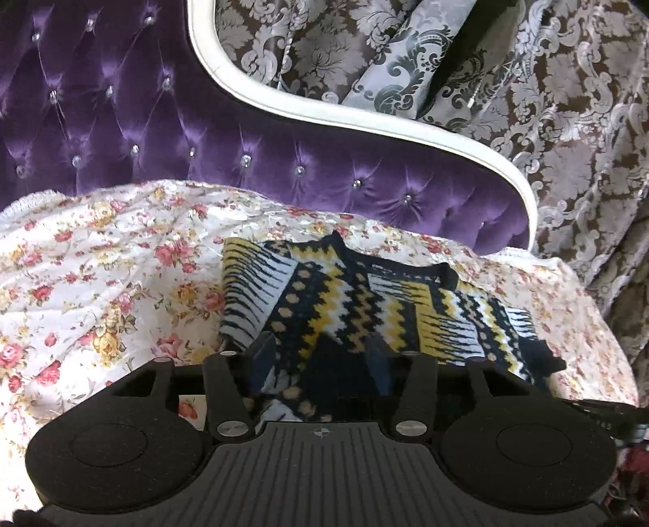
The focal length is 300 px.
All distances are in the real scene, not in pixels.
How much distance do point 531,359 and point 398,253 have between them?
9.39 inches

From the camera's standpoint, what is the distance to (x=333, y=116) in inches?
17.37

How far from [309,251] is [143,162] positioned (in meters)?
0.300

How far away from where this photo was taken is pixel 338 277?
1.051 feet

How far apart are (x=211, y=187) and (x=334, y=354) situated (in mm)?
312

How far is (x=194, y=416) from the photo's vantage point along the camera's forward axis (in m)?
0.170

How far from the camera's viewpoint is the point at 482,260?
21.06 inches

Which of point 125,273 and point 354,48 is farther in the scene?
point 354,48

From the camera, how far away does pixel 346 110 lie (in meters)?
0.439

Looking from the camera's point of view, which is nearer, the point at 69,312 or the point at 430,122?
the point at 69,312

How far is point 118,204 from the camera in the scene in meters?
0.319

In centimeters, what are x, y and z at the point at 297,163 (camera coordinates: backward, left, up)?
(-45.3, 3.6, 16.8)

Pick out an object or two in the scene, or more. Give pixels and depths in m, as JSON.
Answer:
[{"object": "floral bedspread", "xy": [102, 283], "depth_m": 0.224}, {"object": "purple tufted headboard", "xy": [162, 133], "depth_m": 0.378}, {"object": "small knit sweater", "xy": [365, 308], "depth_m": 0.288}]

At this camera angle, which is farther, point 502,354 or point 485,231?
point 485,231

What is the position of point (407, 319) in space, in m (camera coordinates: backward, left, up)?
(-0.293, -0.087, -0.049)

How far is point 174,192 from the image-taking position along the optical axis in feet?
1.227

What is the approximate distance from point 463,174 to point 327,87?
11.00 inches

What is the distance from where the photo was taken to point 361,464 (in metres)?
0.049
